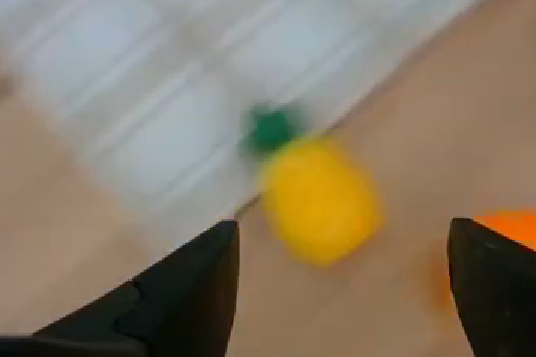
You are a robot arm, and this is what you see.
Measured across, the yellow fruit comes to 1.8 inches.
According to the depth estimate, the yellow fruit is 7.8 inches from the camera.
